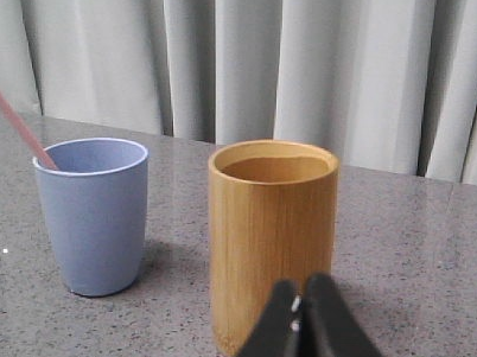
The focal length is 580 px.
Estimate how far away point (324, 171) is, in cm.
38.9
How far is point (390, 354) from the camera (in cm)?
39.4
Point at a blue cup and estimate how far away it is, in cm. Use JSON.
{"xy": [95, 198], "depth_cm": 39.8}
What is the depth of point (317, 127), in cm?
75.7
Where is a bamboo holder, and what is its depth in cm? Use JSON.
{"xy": [272, 187], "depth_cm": 33.0}
